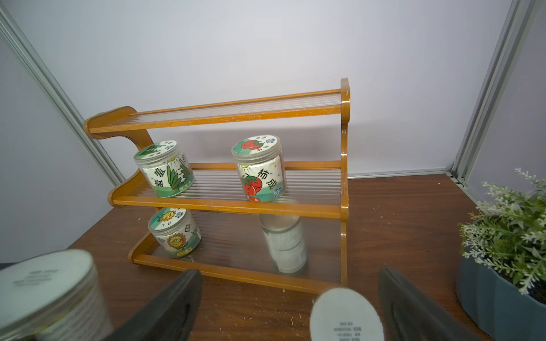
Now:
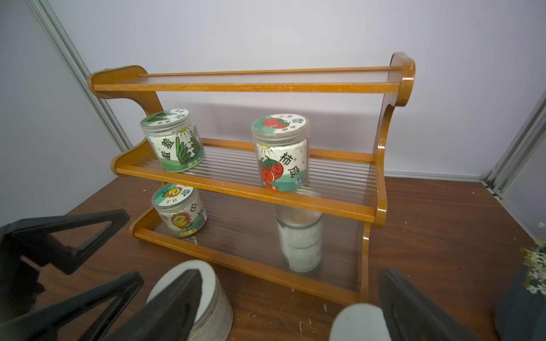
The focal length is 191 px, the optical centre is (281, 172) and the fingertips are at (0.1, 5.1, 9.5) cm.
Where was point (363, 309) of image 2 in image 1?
[337, 292]
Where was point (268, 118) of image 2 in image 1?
[246, 141]
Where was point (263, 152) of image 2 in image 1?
[243, 170]
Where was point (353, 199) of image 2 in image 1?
[325, 201]
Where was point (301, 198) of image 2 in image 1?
[280, 206]
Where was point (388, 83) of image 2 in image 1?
[332, 106]
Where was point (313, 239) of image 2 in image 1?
[295, 240]
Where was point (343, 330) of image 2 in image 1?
[320, 311]
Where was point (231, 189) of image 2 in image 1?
[219, 206]
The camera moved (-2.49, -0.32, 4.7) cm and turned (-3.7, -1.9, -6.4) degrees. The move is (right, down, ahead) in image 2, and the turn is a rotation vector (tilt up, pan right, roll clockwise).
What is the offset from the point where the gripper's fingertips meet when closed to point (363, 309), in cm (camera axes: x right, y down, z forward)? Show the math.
Match in image 1: (337, 292)
Lens distortion: small
Corrected for the turn = (337, 292) rotated by (3.7, 1.9, 6.4) degrees = (329, 282)
Disparity in x = 329 - 363 = -34 px
Pixels from centre = 329 - 281 = 48 px
Depth = (focal length · move right - pixels from centre · move ahead) / disparity = (191 · (-2.49) - 48 · 4.7) / (-34) = (-475.59 - 225.6) / (-34) = -701.19 / (-34) = 20.6 cm
Right of the camera ≈ 8.8 cm
Down from the camera ≈ 13.9 cm
Offset = (right, down, depth) - fingertips = (8.8, 13.9, 20.6) - (0.1, 5.1, 9.5) = (8.7, 8.8, 11.1) cm
Between the fingers? no
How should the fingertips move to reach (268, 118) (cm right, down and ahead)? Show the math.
Match in image 1: (246, 141)
Lens distortion: small
Corrected for the turn = (246, 141) rotated by (3.7, 1.9, 6.4) degrees = (256, 125)
Disparity in x = 256 - 268 = -12 px
Pixels from centre = 256 - 281 = -25 px
Depth = (focal length · move right - pixels from centre · move ahead) / disparity = (191 · (-2.49) - (-25) · 4.7) / (-12) = (-475.59 - (-117.5)) / (-12) = -358.09 / (-12) = 29.8 cm
Right of the camera ≈ -2.0 cm
Down from the camera ≈ -7.8 cm
Offset = (right, down, depth) - fingertips = (-2.0, -7.8, 29.8) - (0.1, 5.1, 9.5) = (-2.1, -12.9, 20.3) cm
Between the fingers? no
